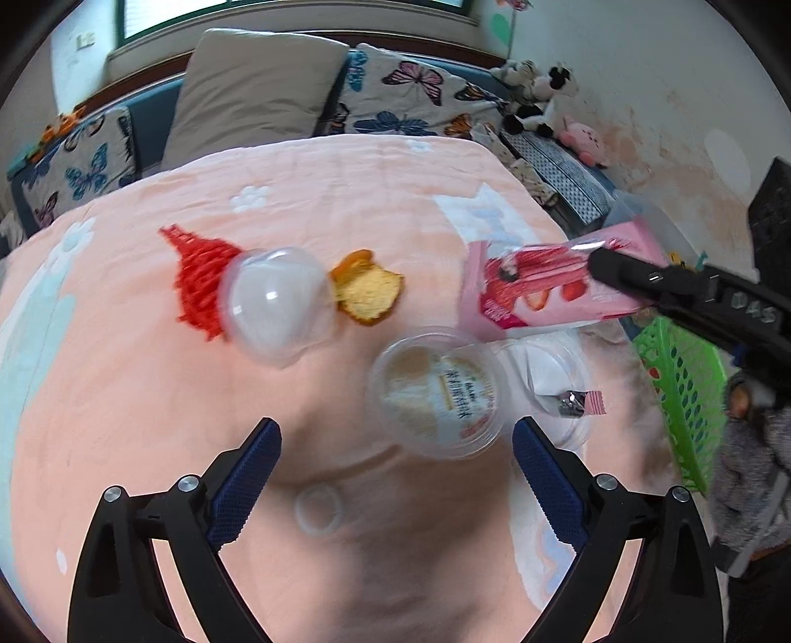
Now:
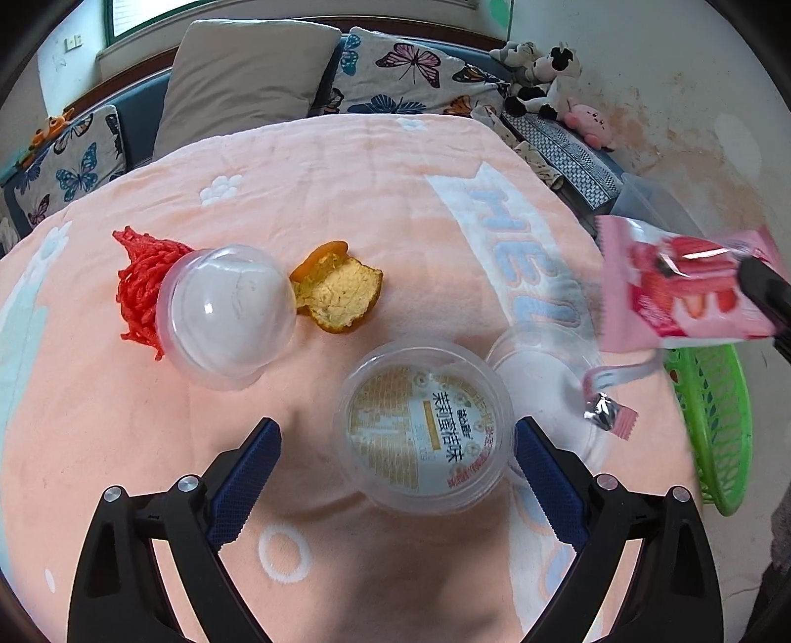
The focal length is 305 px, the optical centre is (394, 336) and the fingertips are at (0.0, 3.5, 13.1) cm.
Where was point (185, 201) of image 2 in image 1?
[216, 207]
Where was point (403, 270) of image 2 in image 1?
[417, 277]
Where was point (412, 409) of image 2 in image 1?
[431, 380]
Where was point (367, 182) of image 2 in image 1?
[383, 199]
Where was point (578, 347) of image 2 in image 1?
[565, 344]
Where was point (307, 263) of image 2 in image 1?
[341, 267]
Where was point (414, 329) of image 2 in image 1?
[429, 321]
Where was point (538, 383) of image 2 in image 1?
[531, 369]
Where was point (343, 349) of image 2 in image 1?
[371, 337]
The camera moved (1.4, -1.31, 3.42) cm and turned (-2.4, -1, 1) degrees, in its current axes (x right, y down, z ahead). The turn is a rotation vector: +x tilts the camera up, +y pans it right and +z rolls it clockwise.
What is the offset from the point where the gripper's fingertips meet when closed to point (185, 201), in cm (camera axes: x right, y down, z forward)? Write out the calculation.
Same point in image 1: (216, 207)
Lens distortion: too large to triangulate
Estimated depth: about 19.6 cm
Right of the camera: about -17.8 cm
Down from the camera: about -11.5 cm
From the fingertips = (right, down, depth) - fingertips = (-17.8, -11.5, 19.6) - (0.0, 3.5, 13.1) = (-17.8, -15.0, 6.5) cm
Between the fingers? no
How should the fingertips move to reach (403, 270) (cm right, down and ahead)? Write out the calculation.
Same point in image 1: (417, 277)
Lens distortion: small
With the camera's turn undone = (417, 277) rotated by (2.4, 1, -1) degrees = (421, 263)
Shift in x = 421 - 403 = 18 px
Pixels from centre = 421 - 394 = 27 px
Depth = (focal length * move right - pixels from centre * move ahead) / shift = (305 * 1.4 - 27 * 3.42) / 18 = (427 - 92.34) / 18 = 334.66 / 18 = 18.6 cm
Right of the camera = (x - centre x) * depth / focal length = (403 - 394) * 18.6 / 305 = 0.5 cm
Down from the camera = (y - centre y) * depth / focal length = (270 - 336) * 18.6 / 305 = -4.0 cm
From the fingertips = (right, down, depth) - fingertips = (0.5, -4.0, 18.6) - (0.0, 3.5, 13.1) = (0.5, -7.5, 5.5) cm
Between the fingers? no
